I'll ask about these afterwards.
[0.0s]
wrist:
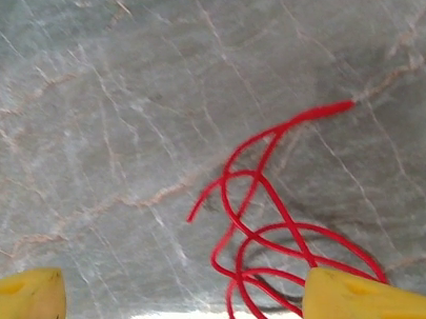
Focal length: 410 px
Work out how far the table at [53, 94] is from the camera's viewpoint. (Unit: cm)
15.3 cm
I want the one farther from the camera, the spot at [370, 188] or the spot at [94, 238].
the spot at [94, 238]
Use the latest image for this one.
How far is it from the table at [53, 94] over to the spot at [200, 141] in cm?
6.2 cm
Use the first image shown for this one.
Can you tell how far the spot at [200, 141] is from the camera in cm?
13.7 cm
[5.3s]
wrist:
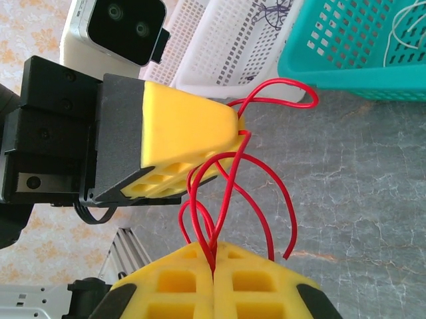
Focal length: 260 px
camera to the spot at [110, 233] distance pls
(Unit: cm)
75.2 cm
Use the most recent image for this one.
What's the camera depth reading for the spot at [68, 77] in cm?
12.3 cm
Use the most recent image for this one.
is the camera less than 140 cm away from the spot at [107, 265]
yes
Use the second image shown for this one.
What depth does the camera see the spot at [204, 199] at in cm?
47.0 cm
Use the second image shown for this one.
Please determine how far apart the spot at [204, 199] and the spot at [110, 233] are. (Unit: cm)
42.7 cm
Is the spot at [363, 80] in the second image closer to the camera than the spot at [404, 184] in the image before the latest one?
no
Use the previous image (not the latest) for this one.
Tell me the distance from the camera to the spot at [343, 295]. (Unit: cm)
8.0 cm
